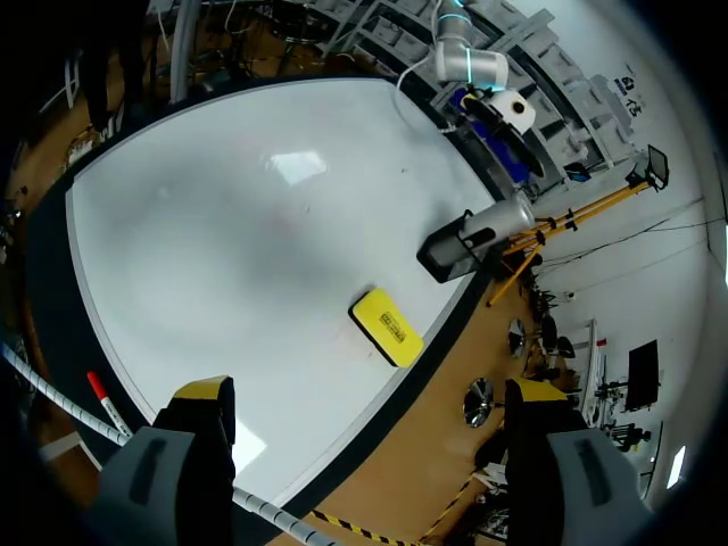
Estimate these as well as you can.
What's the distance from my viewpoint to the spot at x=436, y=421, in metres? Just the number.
1.234

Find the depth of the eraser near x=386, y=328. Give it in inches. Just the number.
11.9

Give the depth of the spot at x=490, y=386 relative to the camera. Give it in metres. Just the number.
1.534

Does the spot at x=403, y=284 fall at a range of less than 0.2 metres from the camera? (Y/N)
N

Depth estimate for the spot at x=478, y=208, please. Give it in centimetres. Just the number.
56.4

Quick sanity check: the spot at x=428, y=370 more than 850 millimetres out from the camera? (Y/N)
N

